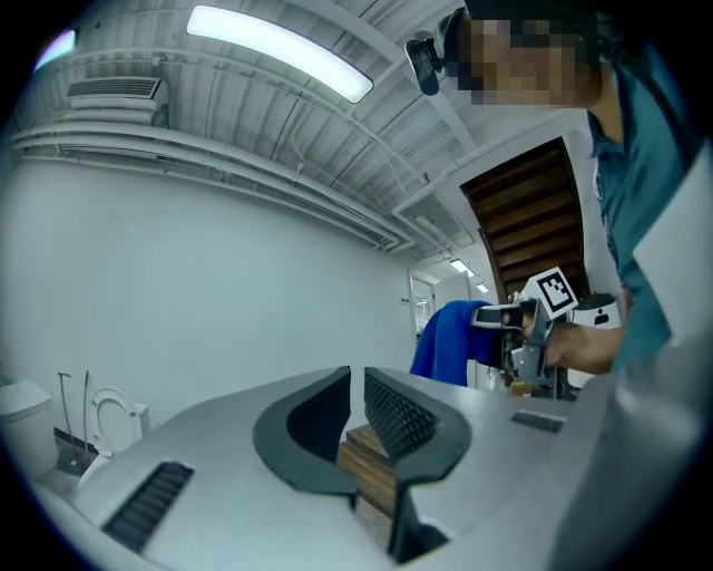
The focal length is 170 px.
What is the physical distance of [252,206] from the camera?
59.20 inches

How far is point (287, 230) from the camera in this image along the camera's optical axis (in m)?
1.715

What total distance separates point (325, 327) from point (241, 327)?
82.2 centimetres

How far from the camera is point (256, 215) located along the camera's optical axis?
1521 mm

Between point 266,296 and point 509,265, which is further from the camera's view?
point 509,265

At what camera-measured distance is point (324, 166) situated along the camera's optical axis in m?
1.597

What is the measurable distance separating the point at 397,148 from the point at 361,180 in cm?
54.0

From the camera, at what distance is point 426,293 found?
3.495m

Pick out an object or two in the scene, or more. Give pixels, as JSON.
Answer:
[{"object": "cloth", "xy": [448, 341]}]

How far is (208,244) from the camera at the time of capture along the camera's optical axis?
1.183 metres

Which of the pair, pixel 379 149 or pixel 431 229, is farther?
pixel 431 229

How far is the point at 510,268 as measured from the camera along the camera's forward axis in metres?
2.033

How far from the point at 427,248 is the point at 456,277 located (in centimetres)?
82.0

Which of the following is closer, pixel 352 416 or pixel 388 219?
pixel 352 416

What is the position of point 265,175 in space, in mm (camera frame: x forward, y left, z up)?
(1277, 827, 1016)

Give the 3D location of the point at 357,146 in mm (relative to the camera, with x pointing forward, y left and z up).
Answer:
(1383, -12, 1376)

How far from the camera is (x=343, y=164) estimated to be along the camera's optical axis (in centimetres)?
158.1

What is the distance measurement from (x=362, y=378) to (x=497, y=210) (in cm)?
260.4
